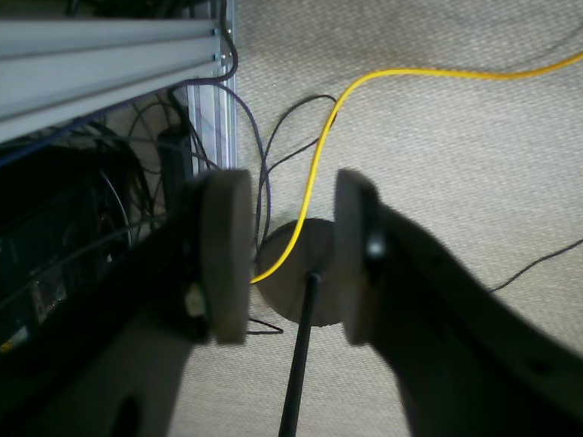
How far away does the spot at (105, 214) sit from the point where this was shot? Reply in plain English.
The image puts the spot at (105, 214) at a depth of 25.6 inches.

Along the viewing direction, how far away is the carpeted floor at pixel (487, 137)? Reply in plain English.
The distance between the lens and the carpeted floor at pixel (487, 137) is 24.2 inches.

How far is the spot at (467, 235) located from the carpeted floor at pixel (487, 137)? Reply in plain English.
Taking depth into account, the spot at (467, 235) and the carpeted floor at pixel (487, 137) are 6.6 inches apart.

